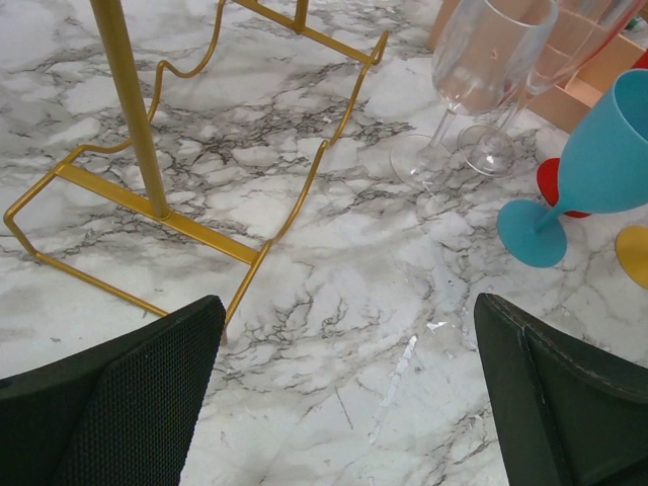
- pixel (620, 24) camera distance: 29.5 cm
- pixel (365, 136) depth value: 43.2 cm
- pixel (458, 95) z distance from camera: 31.4 cm
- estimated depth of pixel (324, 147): 40.2 cm
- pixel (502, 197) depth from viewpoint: 42.4 cm
